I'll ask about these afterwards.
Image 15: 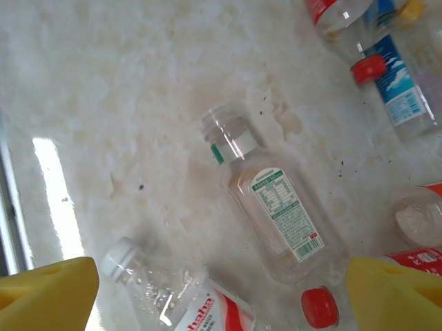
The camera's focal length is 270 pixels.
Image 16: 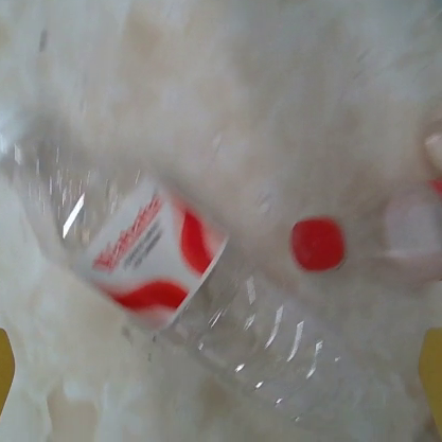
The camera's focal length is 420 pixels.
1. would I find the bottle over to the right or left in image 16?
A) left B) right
A) left
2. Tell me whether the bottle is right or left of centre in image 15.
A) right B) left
A) right
